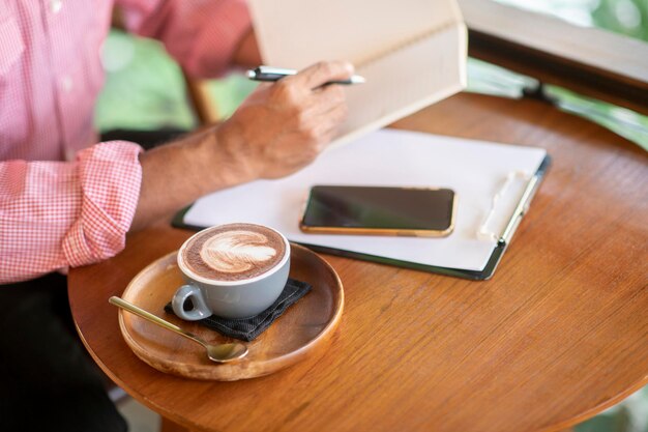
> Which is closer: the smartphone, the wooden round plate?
wooden round plate
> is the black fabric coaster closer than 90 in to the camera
yes
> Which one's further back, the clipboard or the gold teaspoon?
clipboard
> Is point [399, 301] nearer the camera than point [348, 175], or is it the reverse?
point [399, 301]
